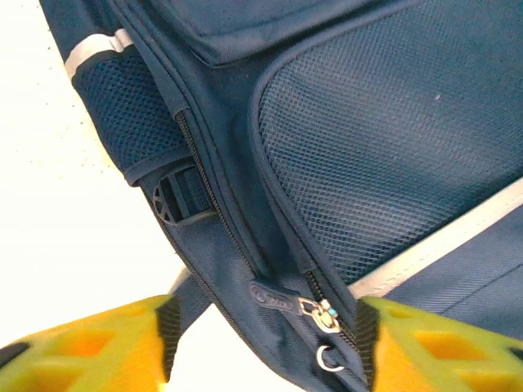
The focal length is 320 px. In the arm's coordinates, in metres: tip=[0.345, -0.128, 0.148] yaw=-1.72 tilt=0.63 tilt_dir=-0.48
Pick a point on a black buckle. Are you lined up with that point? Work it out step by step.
Black buckle: pixel (168, 201)
Spot straight below the gripper: (232, 275)
Error right in the image ≈ -0.035 m
Error up in the image ≈ 0.040 m
Image right, in the arm's axes = (cos(yaw), sin(yaw)) = (cos(-1.72), sin(-1.72)) = (-0.149, -0.989)
Image up, in the arm's axes = (-sin(yaw), cos(yaw)) = (0.989, -0.149)
Move = error right × image right + error up × image up = -0.035 × (-0.149, -0.989) + 0.040 × (0.989, -0.149) = (0.045, 0.029) m
Goal = tip + move = (0.345, -0.128) + (0.045, 0.029) = (0.390, -0.099) m
Distance to move = √(0.045² + 0.029²) = 0.054 m
Lined up (within 0.02 m)? 0.054 ≥ 0.02, so no
